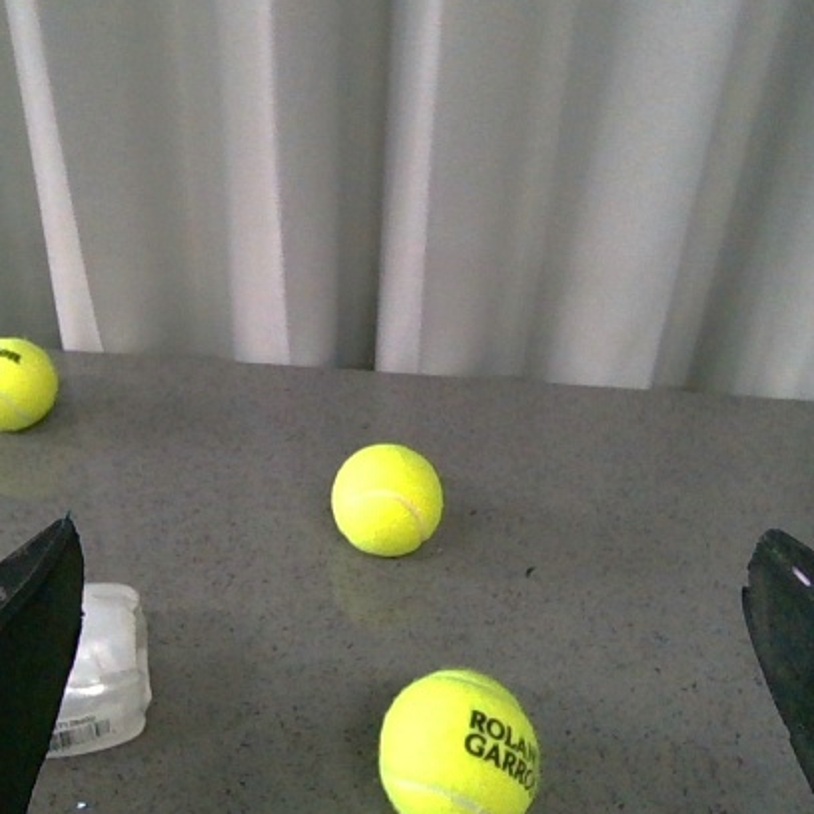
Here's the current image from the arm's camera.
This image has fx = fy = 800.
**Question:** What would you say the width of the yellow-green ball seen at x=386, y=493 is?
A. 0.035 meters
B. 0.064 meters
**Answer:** B.

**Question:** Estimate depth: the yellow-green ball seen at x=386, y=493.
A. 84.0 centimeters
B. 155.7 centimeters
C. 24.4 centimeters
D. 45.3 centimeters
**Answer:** D.

